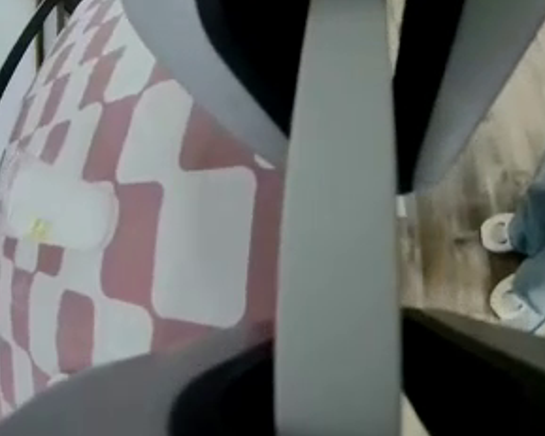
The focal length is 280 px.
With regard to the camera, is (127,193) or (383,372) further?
(127,193)

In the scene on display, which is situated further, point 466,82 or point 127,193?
point 127,193

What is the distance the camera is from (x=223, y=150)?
0.606ft

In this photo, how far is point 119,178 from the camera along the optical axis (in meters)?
0.232

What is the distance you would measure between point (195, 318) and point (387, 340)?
0.139 meters

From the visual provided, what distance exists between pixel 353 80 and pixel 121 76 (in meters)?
0.308

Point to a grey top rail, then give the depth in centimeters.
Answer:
(342, 216), 5.9 centimeters

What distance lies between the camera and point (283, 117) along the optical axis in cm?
7.1

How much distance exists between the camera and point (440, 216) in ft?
2.425

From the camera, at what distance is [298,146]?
0.061m

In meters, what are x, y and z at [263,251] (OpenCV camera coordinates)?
(-0.005, 0.018, 0.156)

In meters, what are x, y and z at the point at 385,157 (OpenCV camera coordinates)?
(0.025, -0.013, 0.059)

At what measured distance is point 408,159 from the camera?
0.074 meters

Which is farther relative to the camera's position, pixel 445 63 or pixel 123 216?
pixel 123 216

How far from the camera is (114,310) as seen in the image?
0.666 feet

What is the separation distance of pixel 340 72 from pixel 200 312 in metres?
0.148

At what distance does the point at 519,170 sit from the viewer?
631 mm

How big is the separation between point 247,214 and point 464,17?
142 mm
